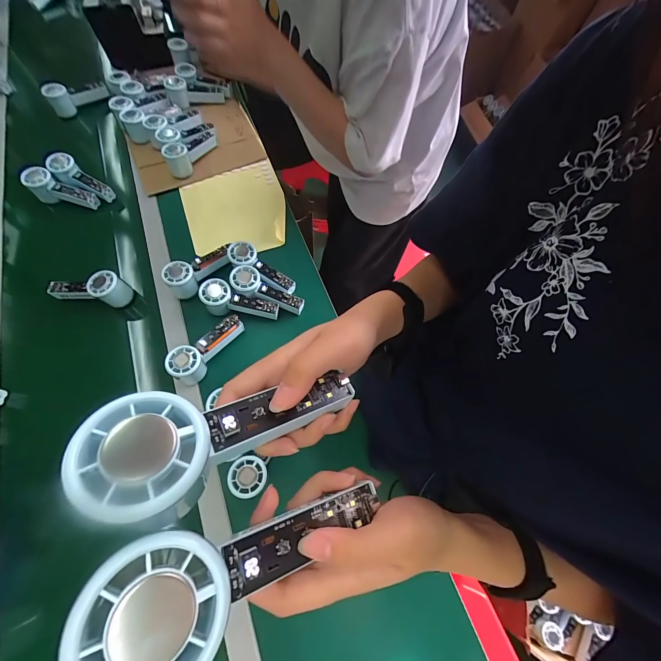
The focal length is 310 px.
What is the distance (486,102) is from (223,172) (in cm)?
202.4

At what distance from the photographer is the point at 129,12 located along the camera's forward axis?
79.5 cm

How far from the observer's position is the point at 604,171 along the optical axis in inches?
7.28

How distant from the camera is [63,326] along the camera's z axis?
0.741m

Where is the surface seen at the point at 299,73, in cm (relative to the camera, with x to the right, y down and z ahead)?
(-4.0, -32.9, 39.2)

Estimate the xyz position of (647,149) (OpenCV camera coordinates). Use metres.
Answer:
(0.169, -0.097, 0.163)

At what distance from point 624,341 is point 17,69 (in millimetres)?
1727

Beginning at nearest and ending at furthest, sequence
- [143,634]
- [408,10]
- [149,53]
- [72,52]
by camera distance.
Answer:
[143,634] < [408,10] < [149,53] < [72,52]

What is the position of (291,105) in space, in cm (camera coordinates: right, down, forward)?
(-5.5, -31.8, 43.3)

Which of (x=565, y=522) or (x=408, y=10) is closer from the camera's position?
(x=565, y=522)

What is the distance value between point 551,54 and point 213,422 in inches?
110.31

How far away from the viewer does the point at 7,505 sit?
0.531 m

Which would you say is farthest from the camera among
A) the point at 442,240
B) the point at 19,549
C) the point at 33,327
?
the point at 33,327

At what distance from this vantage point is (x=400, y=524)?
174 millimetres

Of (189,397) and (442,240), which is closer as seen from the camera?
(442,240)

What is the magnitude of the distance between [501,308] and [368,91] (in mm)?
355

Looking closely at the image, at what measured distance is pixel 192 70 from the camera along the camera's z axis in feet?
2.742

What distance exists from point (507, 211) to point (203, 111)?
0.902 meters

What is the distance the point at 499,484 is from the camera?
0.819 feet

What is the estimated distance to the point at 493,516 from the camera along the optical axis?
255 millimetres

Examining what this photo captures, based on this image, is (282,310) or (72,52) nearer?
(282,310)

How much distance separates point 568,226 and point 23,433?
855mm

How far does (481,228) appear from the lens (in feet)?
0.851
